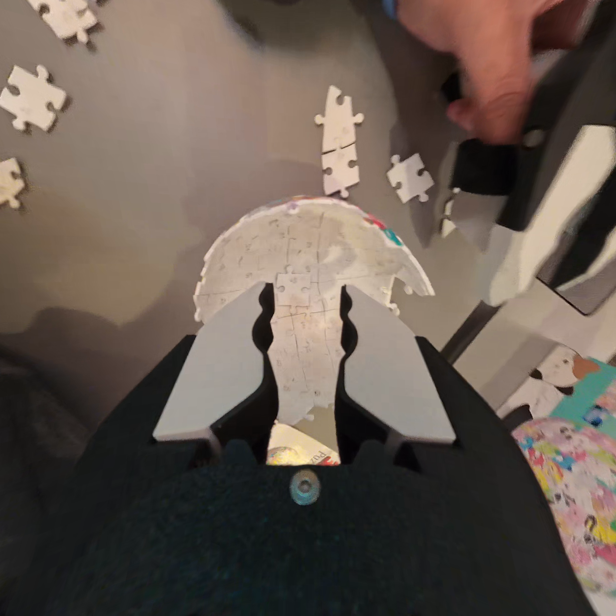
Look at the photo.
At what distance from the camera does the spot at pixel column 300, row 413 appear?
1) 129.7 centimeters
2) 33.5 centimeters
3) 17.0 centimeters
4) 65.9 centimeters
3)
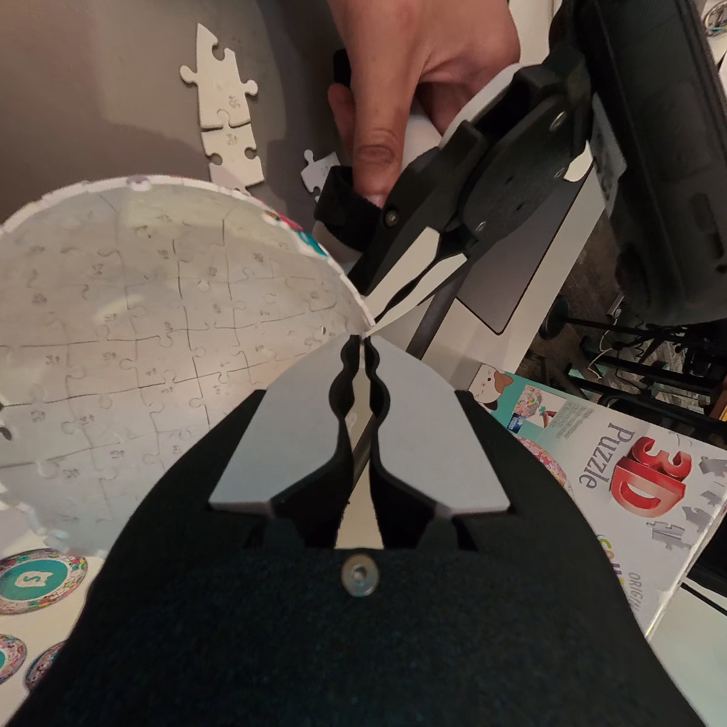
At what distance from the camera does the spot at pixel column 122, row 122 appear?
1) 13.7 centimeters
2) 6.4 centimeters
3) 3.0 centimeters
1)
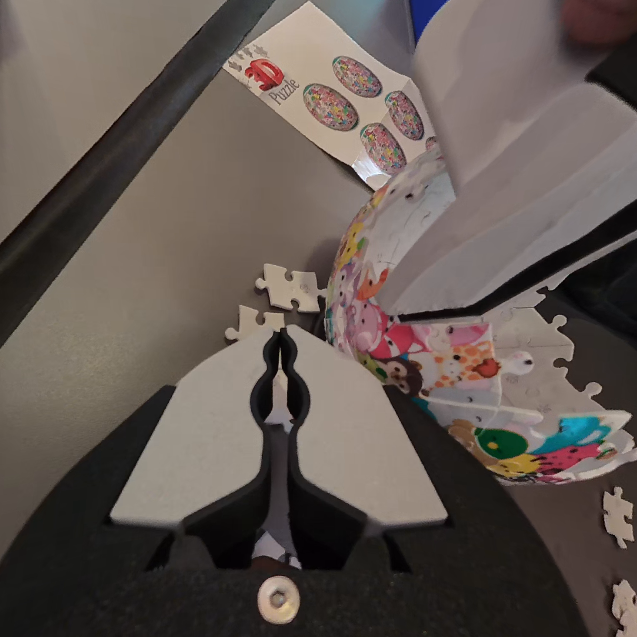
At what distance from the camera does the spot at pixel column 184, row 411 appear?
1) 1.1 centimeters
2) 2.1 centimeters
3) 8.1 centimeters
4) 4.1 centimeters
3)
